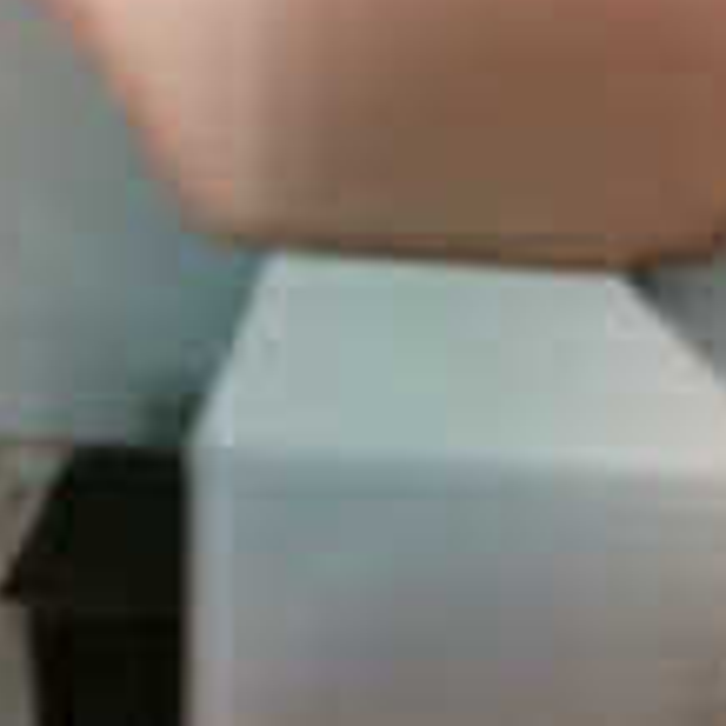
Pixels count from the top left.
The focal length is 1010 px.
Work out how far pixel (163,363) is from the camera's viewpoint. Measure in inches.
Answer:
2.9 inches
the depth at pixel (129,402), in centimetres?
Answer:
7.5 centimetres
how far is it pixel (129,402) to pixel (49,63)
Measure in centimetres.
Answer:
2.4 centimetres
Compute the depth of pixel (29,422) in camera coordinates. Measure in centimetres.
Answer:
7.6 centimetres
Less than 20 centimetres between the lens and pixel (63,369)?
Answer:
yep
